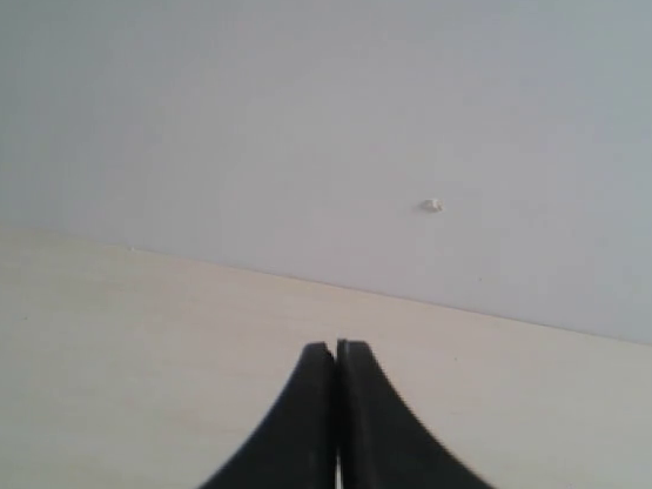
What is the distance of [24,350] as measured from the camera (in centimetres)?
48.4

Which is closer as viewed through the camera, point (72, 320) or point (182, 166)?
point (72, 320)

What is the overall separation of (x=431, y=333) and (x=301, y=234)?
0.185 m

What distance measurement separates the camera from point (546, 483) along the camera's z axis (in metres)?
0.456

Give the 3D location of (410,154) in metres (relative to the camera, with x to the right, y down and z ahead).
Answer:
(0.092, -0.097, 0.623)

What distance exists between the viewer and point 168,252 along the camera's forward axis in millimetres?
691

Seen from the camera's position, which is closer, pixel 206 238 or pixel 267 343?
pixel 267 343

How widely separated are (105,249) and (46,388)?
0.261 metres

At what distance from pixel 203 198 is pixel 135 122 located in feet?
0.353

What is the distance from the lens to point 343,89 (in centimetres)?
59.4

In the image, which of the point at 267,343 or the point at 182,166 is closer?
the point at 267,343

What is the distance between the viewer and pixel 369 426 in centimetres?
8.4

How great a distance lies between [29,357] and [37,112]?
28.2 centimetres

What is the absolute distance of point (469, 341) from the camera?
0.645 meters

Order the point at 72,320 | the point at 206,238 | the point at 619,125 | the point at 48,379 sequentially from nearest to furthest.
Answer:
the point at 48,379, the point at 72,320, the point at 619,125, the point at 206,238

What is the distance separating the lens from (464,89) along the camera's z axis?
23.20 inches

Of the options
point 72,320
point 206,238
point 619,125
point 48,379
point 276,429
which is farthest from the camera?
point 206,238

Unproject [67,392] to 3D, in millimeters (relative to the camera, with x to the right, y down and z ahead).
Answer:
(-197, 112, 448)

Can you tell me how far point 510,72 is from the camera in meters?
0.579

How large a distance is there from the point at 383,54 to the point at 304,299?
0.919ft

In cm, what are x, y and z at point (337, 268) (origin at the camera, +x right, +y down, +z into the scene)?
(1.4, 2.9, 69.2)

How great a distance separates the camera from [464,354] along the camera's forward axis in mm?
618

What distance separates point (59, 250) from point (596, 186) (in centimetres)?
59.9
